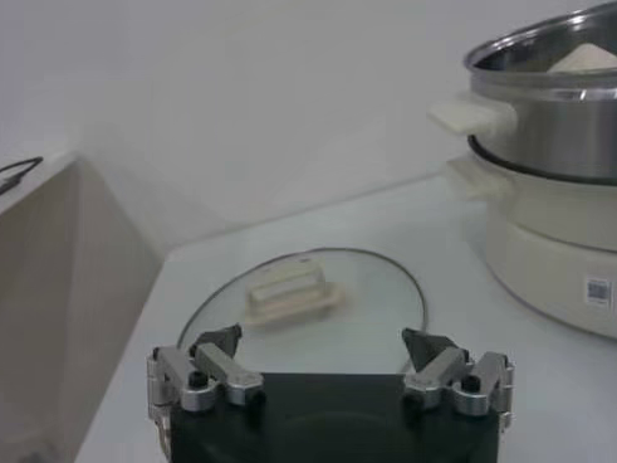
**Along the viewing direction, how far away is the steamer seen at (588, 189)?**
27.8 centimeters

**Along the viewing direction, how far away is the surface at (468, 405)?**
14.2 centimeters

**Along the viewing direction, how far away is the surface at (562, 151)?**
28.4 centimeters

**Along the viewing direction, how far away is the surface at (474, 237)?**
51.2 centimeters

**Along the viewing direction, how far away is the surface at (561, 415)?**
30.0 centimeters

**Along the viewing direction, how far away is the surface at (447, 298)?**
43.3 centimeters

